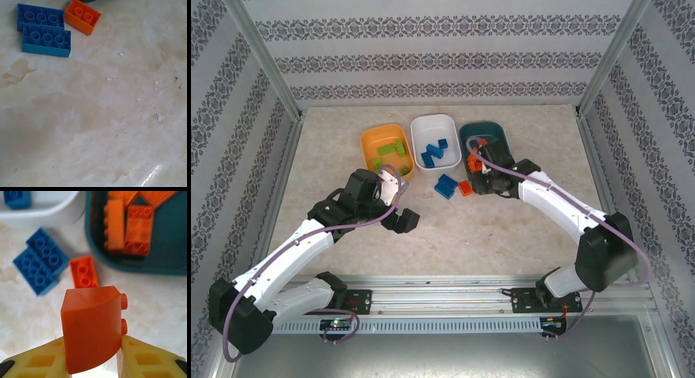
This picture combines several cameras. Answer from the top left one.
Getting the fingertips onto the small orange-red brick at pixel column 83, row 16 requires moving 0.3 inches left, 2.6 inches up and 10.4 inches forward.
